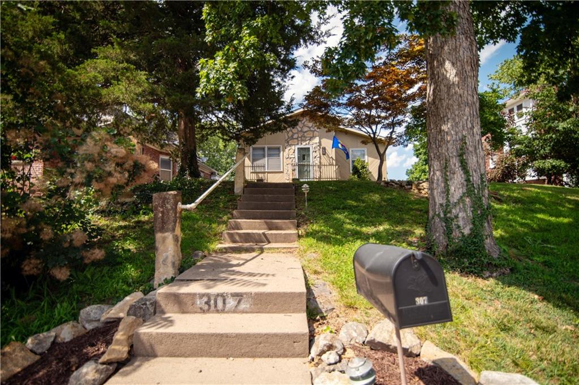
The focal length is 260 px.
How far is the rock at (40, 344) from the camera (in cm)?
190.0
